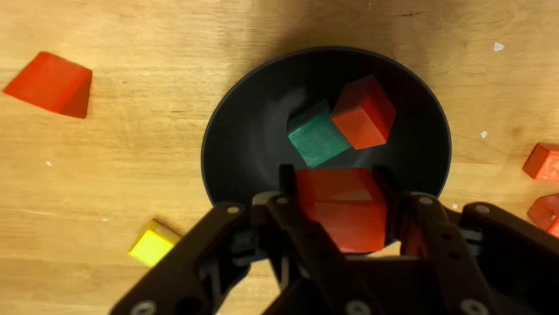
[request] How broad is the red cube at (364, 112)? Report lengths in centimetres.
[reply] 4.4 cm.
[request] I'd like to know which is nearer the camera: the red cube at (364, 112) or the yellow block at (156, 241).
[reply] The red cube.
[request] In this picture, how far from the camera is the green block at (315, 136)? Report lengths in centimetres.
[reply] 24.7 cm.
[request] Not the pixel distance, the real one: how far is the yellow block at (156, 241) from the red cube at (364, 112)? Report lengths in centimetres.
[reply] 23.1 cm.
